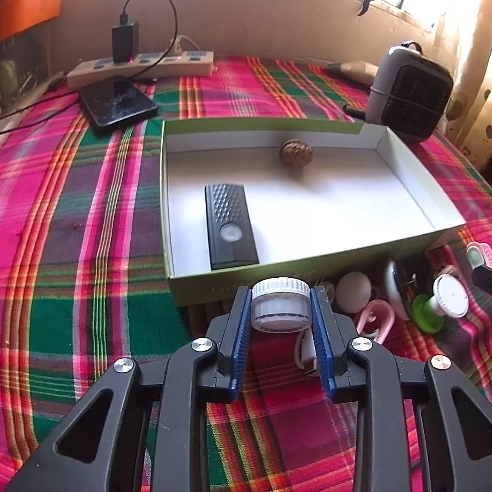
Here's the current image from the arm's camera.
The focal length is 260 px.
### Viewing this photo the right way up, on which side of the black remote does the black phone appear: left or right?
left

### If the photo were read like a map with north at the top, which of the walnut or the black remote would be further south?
the black remote

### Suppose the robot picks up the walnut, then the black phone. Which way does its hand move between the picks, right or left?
left

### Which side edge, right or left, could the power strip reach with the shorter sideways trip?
left

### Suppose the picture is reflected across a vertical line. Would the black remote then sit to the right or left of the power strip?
left

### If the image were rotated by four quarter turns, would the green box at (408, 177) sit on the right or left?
right

